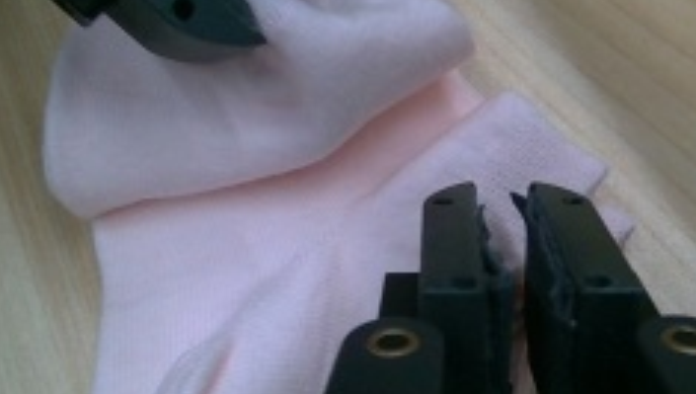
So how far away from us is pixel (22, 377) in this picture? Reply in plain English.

The camera is 12.7 centimeters from pixel (22, 377).

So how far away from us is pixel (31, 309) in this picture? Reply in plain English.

The camera is 13.4 centimeters from pixel (31, 309).

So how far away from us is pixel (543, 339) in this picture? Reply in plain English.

The camera is 7.0 centimeters from pixel (543, 339).

